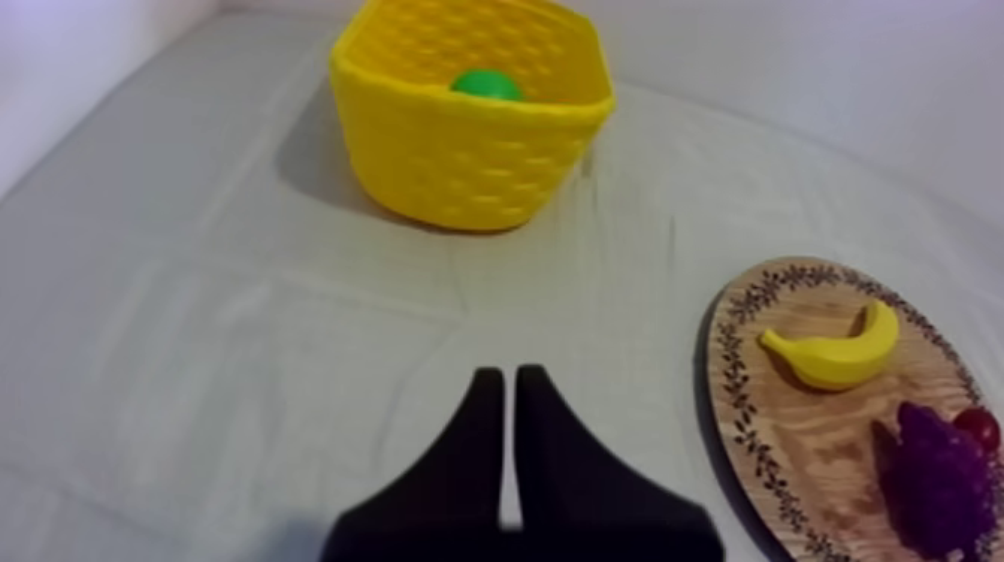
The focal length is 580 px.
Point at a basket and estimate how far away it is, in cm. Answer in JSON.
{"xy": [462, 148], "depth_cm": 35.4}
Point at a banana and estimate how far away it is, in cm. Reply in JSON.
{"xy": [837, 351], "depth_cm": 36.4}
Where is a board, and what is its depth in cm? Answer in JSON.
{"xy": [738, 390], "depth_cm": 35.7}
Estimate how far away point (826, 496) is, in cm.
31.3
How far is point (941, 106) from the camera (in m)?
0.60
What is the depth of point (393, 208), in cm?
41.6
